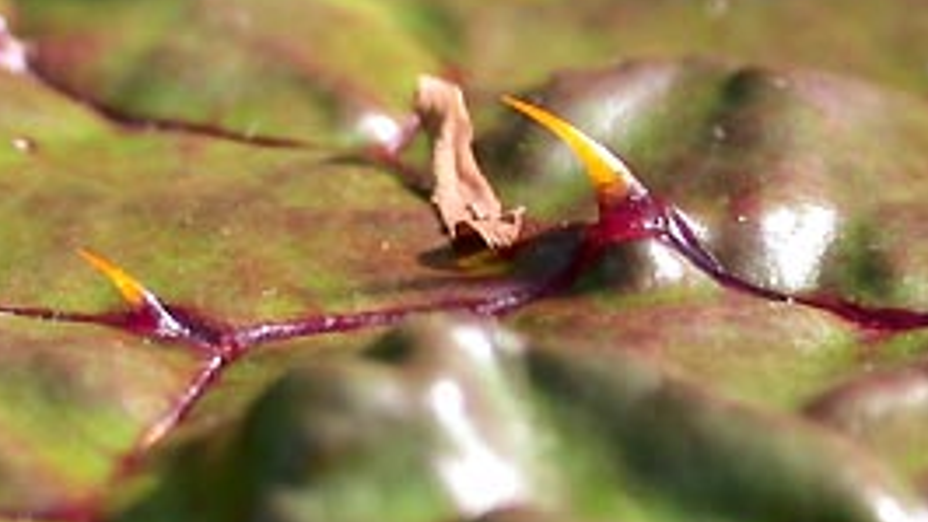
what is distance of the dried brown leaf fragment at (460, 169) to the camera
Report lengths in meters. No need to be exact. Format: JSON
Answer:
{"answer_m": 0.35}
